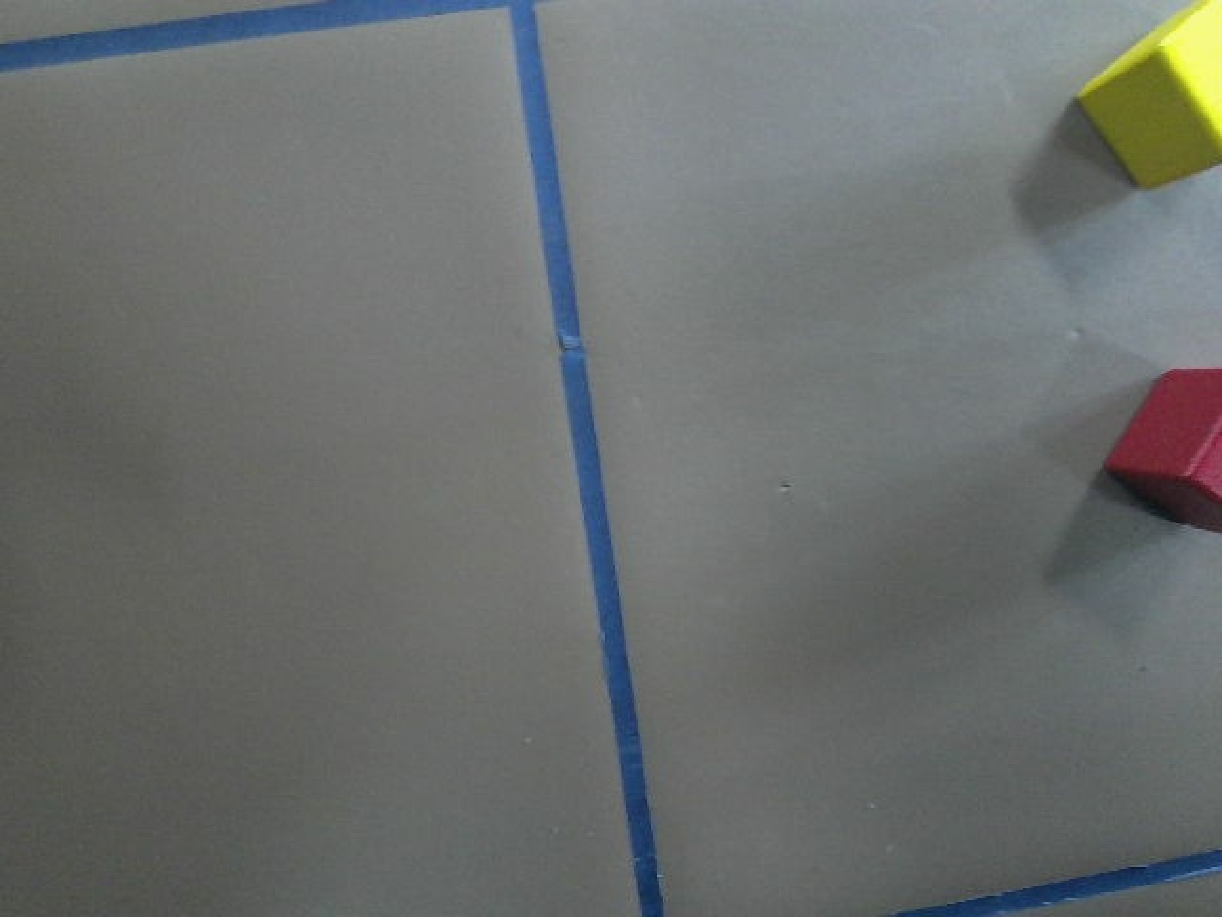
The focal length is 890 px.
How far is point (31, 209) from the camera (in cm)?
33.4
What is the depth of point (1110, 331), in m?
0.367
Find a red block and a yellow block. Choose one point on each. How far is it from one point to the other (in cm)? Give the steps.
Red block: pixel (1169, 453), depth ≈ 33.9 cm
Yellow block: pixel (1156, 104), depth ≈ 32.4 cm
Offset across the image ≈ 12.9 cm
Depth offset = 33.9 - 32.4 = 1.5 cm
Distance = √(offset across the image² + depth offset²) = √(12.9² + 1.5²) = 13.0 cm
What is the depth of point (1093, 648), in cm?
37.7
